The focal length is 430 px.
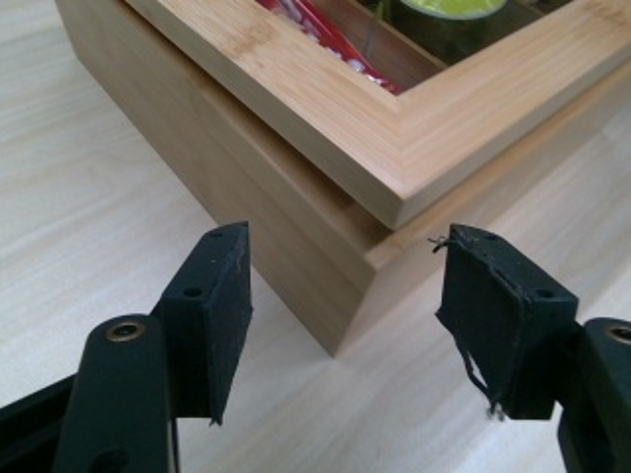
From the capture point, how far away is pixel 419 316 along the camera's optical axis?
0.602 ft

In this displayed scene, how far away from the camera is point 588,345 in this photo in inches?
2.61

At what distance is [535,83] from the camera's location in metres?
0.13

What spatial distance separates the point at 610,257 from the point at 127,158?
0.25 meters

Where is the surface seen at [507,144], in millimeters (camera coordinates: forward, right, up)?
(124, 56, 27)

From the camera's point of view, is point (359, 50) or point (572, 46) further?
point (359, 50)

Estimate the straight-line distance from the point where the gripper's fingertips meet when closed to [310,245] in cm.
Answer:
2.1

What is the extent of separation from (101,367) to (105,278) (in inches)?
5.10

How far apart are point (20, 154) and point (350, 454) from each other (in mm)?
204

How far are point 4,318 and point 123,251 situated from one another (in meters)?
0.05

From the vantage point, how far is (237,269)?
0.09m

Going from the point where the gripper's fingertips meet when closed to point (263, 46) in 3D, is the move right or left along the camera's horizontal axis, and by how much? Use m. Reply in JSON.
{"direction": "left", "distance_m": 0.024}

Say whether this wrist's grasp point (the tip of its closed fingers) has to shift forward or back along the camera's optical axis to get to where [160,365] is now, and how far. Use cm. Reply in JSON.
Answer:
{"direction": "back", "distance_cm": 5.2}

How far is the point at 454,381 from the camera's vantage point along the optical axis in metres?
0.17

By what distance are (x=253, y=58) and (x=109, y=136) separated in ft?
0.44

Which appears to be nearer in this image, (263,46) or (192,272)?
(192,272)

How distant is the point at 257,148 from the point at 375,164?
0.135 feet

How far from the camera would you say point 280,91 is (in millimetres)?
111

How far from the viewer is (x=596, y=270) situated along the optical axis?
0.21 meters

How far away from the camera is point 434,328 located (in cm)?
18.1

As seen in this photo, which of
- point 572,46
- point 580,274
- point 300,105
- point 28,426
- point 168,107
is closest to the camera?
point 28,426

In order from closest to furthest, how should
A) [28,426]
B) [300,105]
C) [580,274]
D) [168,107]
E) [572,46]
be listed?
1. [28,426]
2. [300,105]
3. [572,46]
4. [168,107]
5. [580,274]

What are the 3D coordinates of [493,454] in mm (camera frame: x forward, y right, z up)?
(157, 66, -80)

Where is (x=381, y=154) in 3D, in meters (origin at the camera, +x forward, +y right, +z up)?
(0.103, 0.016, 0.020)

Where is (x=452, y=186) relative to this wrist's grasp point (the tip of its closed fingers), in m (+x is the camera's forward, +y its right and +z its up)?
(-0.001, 0.027, 0.021)

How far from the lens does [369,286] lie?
11.6 cm

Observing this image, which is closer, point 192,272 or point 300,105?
point 192,272
